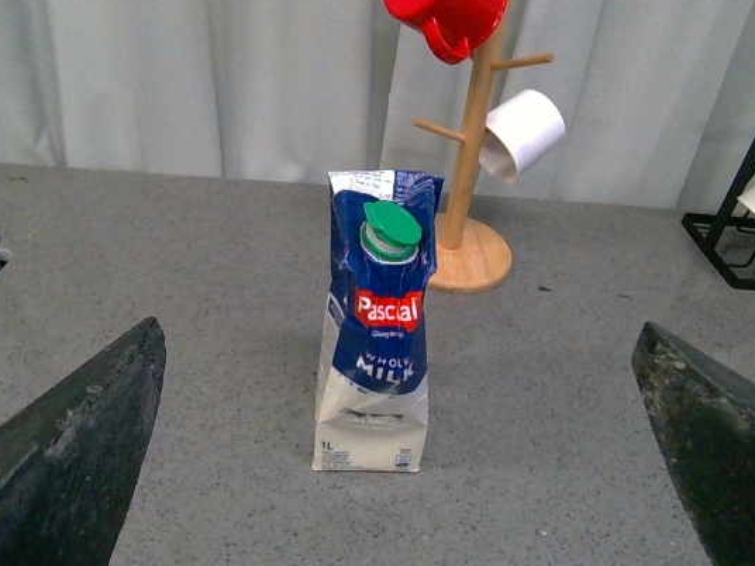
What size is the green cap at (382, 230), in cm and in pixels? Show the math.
True size ≈ 3.1 cm
Opposite edges: (362, 230), (421, 230)
Apparent size = 421 − 362 = 59 px
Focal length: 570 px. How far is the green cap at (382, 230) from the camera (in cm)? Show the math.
Depth = focal length × true size / apparent size = 570 × 3.1 / 59 = 29.9 cm
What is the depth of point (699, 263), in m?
0.63
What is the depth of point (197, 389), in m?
0.44
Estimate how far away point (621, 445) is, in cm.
41.8
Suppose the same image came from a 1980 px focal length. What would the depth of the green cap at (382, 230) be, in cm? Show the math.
Depth = focal length × true size / apparent size = 1980 × 3.1 / 59 = 104.0 cm
